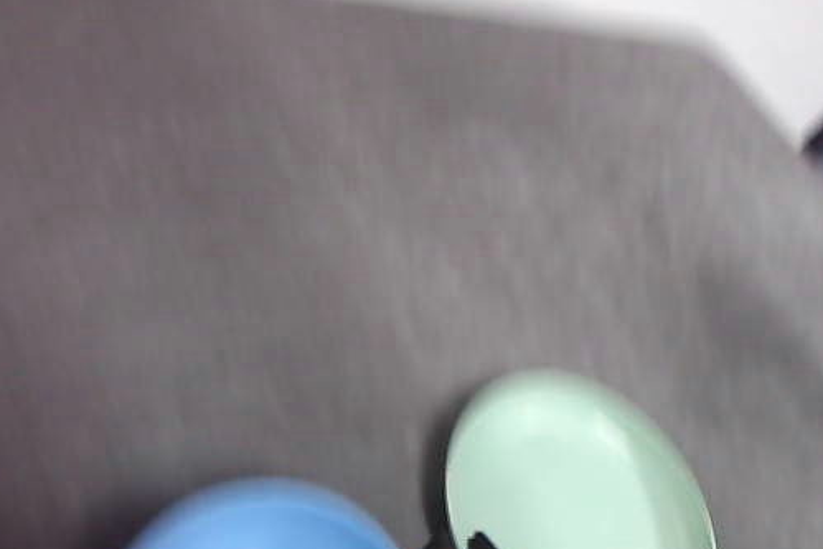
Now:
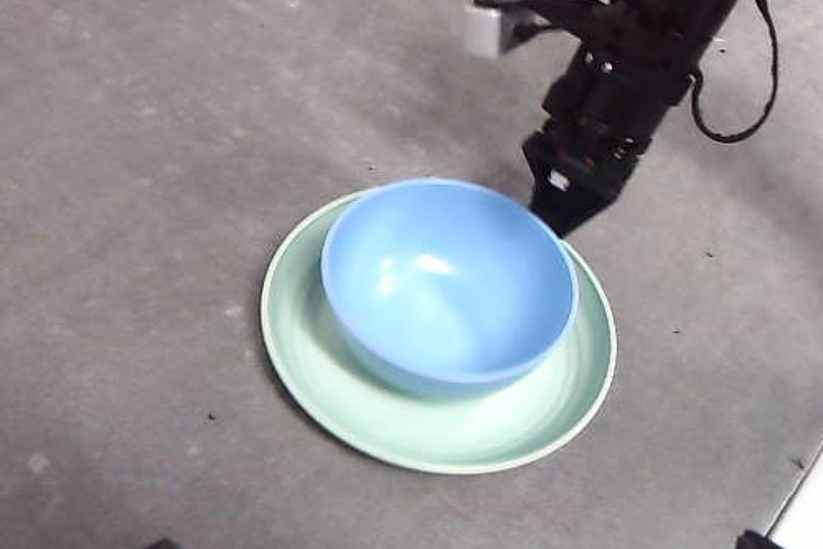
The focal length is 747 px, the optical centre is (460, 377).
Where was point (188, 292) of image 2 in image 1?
[380, 411]
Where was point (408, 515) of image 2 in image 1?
out of view
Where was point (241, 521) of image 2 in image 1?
out of view
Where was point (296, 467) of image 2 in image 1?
out of view
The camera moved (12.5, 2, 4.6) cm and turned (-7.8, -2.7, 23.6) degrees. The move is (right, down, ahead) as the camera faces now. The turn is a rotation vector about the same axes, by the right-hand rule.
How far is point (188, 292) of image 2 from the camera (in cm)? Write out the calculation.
In image 1: (380, 411)
Lens distortion: small
With the camera's turn undone = (380, 411) rotated by (7.8, 2.7, -23.6) degrees = (414, 334)
Shift in x = 414 - 188 = 226 px
Pixels from centre = 414 - 460 = -46 px
Depth = (focal length * move right - pixels from centre * move ahead) / shift = (747 * 12.5 - (-46) * 4.6) / 226 = (9337.5 - (-211.6)) / 226 = 9549.1 / 226 = 42.3 cm
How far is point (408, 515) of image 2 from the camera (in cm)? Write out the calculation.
In image 1: out of view, so can't triangulate
Estimated depth: about 37.6 cm
